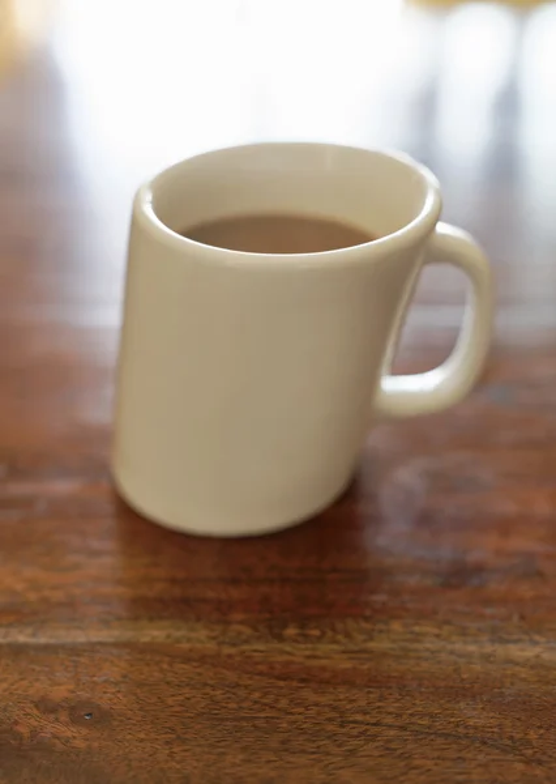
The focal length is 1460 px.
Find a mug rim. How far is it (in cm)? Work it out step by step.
Location: (282, 259)
Edges: (133, 214), (441, 207)
Size in pixels = √((441 − 133)² + (214 − 207)²) = 308 px
Actual size ≈ 8.1 cm
Depth = focal length × actual size ÷ size in pixels = 1460 × 8.1 ÷ 308 = 38.4 cm
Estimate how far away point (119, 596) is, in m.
0.40
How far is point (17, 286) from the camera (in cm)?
51.4
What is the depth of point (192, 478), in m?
0.41
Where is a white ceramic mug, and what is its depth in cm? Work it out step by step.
Location: (278, 336)
Edges: (153, 516), (396, 156)
Size in pixels = √((396 − 153)² + (516 − 156)²) = 434 px
Actual size ≈ 11.9 cm
Depth = focal length × actual size ÷ size in pixels = 1460 × 11.9 ÷ 434 = 40.0 cm
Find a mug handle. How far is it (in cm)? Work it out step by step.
Location: (467, 341)
Edges: (418, 414), (475, 242)
Size in pixels = √((475 − 418)² + (414 − 242)²) = 181 px
Actual size ≈ 5.3 cm
Depth = focal length × actual size ÷ size in pixels = 1460 × 5.3 ÷ 181 = 42.8 cm
